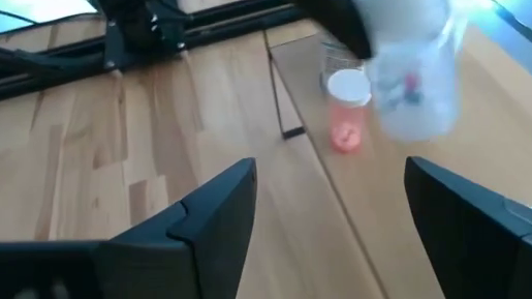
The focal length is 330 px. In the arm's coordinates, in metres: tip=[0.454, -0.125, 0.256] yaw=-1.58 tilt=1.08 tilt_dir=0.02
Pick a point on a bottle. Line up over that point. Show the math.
Bottle: pixel (411, 81)
Spot straight below the gripper: below the picture
Error right in the picture ~ 0.033 m
Error up in the picture ~ 0.040 m
Picture right, in the arm's axes = (cos(yaw), sin(yaw)) = (cos(-1.58), sin(-1.58)) = (-0.009, -1.000)
Picture up, in the arm's axes = (-sin(yaw), cos(yaw)) = (1.000, -0.009)
Move = error right * picture right + error up * picture up = 0.033 * (-0.009, -1.000) + 0.040 * (1.000, -0.009) = (0.040, -0.033) m
Target = tip + move = (0.454, -0.125) + (0.040, -0.033) = (0.494, -0.158) m
Length of the move = sqrt(0.040**2 + (-0.033)**2) = 0.052 m
Already lined up (within 0.02 m)? 0.052 >= 0.02, so no
